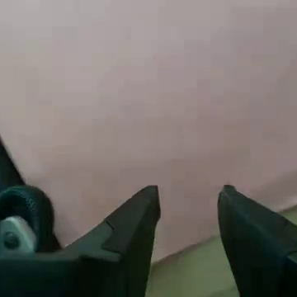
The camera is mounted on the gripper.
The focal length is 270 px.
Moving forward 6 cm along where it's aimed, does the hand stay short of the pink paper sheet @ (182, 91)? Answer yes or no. No
